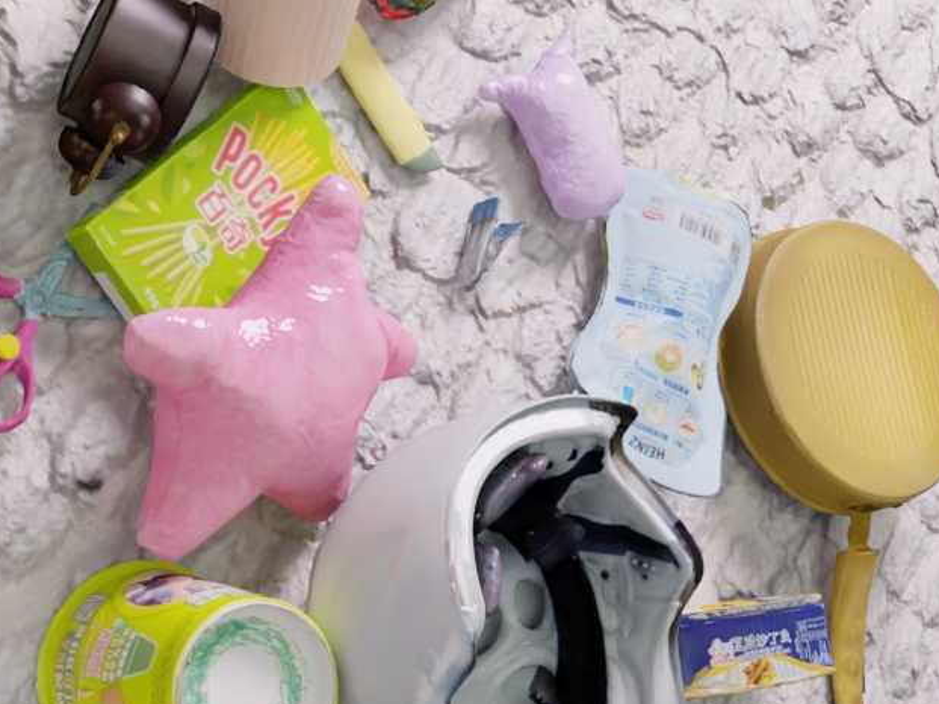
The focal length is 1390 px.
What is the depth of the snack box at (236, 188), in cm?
71.5
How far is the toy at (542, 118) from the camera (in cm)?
82.9
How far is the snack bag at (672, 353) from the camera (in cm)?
84.1
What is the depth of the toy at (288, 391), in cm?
68.1
